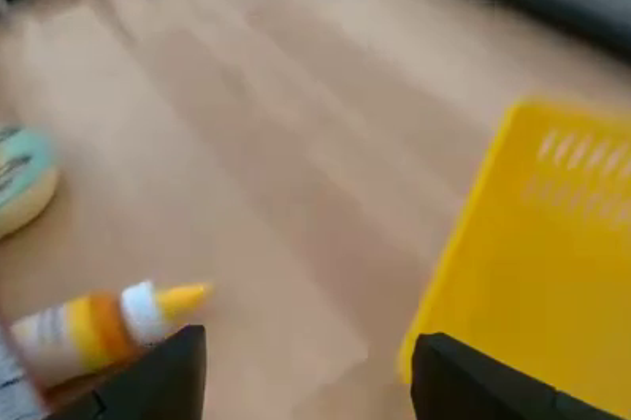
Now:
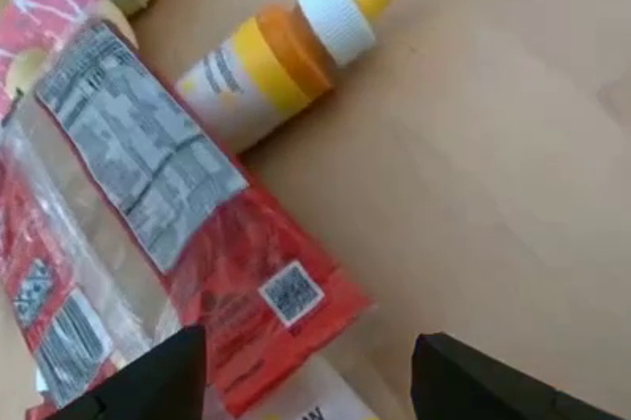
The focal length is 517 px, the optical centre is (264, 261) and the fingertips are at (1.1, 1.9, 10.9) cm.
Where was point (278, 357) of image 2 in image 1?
out of view
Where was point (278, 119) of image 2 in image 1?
[85, 371]
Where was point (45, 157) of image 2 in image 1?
out of view
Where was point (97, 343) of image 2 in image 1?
out of view
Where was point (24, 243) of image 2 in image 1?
out of view
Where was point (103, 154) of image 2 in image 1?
out of view
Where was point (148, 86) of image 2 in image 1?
out of view
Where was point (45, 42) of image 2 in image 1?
out of view
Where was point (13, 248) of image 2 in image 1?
out of view
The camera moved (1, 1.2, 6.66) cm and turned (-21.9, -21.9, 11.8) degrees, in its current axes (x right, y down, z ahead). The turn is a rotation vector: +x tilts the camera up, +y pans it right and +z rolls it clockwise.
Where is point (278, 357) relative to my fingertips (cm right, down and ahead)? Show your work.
Match in image 1: out of view, so can't triangulate
Estimated depth: about 12.3 cm
Right of the camera = (x - centre x) * depth / focal length = (278 - 264) * 12.3 / 517 = 0.3 cm
Down from the camera = (y - centre y) * depth / focal length = (357 - 261) * 12.3 / 517 = 2.3 cm
From the fingertips = (right, down, depth) - fingertips = (0.3, 2.3, 12.3) - (1.1, 1.9, 10.9) = (-0.8, 0.4, 1.4) cm
If I closed now, would that point be between the fingertips? maybe
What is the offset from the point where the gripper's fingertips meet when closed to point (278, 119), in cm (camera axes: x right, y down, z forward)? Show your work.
Match in image 1: (85, 371)
Lens distortion: small
With the camera's turn undone = (85, 371) rotated by (21.9, 21.9, -11.8) degrees = (296, 182)
Disparity in y = 182 - 119 = 63 px
Pixels from centre = 182 - 261 = -79 px
Depth = (focal length * move down - pixels from centre * move ahead) / disparity = (517 * 1.2 - (-79) * 6.66) / 63 = (620.4 - (-526.14)) / 63 = 1146.54 / 63 = 18.2 cm
Right of the camera = (x - centre x) * depth / focal length = (278 - 264) * 18.2 / 517 = 0.5 cm
Down from the camera = (y - centre y) * depth / focal length = (119 - 261) * 18.2 / 517 = -5.0 cm
From the fingertips = (right, down, depth) - fingertips = (0.5, -5.0, 18.2) - (1.1, 1.9, 10.9) = (-0.6, -6.9, 7.3) cm
If I closed now, would that point be between the fingertips? no
